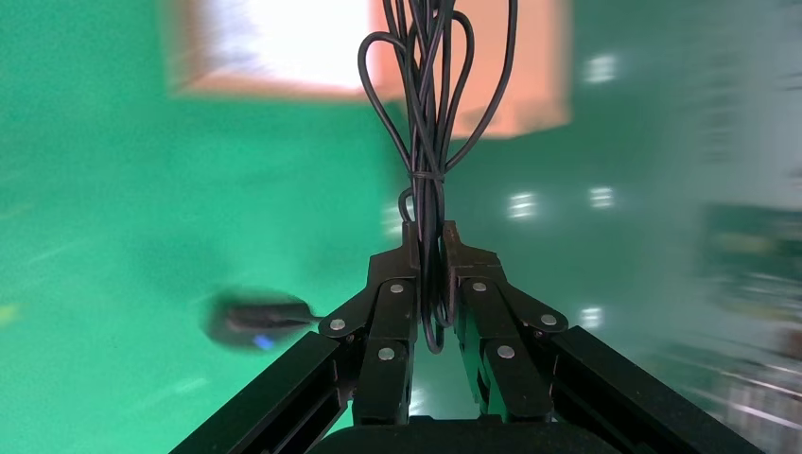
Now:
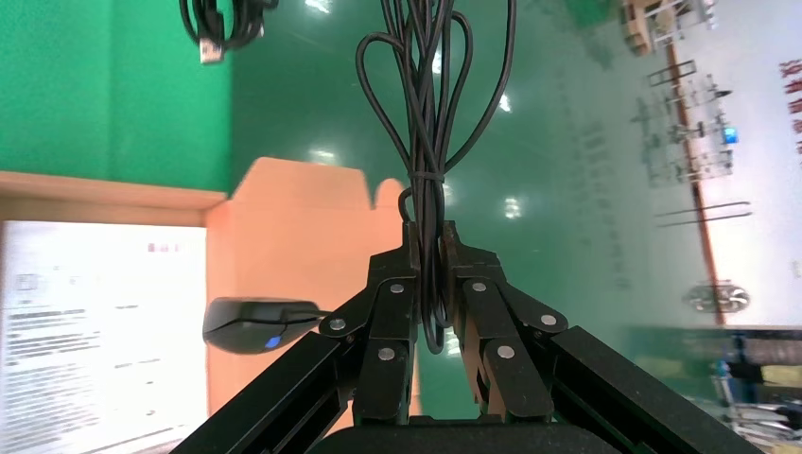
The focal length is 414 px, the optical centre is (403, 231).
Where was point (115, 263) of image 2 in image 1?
out of view
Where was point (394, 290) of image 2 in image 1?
on the gripper
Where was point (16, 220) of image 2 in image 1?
out of view
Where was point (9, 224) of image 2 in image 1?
out of view
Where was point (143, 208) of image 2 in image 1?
out of view
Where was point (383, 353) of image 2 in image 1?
on the gripper
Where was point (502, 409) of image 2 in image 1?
on the gripper
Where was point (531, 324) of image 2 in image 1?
on the gripper
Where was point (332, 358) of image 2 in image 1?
on the gripper
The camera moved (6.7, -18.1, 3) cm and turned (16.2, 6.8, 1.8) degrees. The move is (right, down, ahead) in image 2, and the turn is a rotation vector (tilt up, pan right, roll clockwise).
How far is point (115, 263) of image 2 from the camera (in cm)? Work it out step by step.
Same point in image 1: out of view, so can't triangulate
Depth by eye ≈ 36.6 cm
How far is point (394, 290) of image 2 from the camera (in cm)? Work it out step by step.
Same point in image 1: it moves with the camera, so can't triangulate
Depth by eye ≈ 11.6 cm
